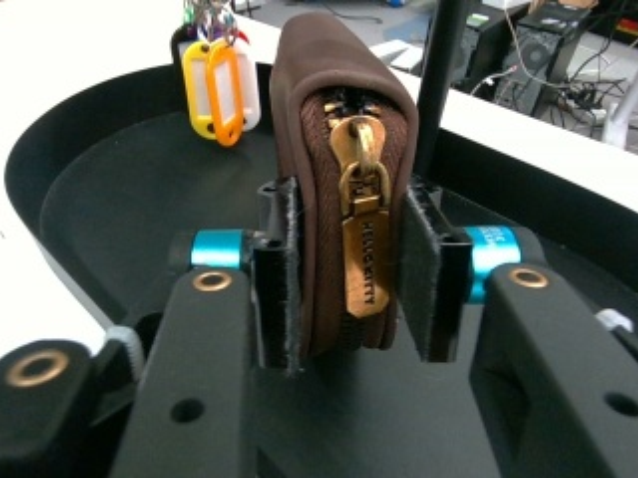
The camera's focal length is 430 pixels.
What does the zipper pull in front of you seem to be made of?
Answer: Brass-coloured metal
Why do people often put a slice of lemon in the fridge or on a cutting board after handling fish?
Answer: Lemon helps to reduce the fishy smell.
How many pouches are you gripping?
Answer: Just one
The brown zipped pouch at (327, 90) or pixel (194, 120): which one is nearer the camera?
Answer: The brown zipped pouch at (327, 90)
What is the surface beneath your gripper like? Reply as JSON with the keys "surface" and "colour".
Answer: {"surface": "shallow tray with a raised rim", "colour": "black"}
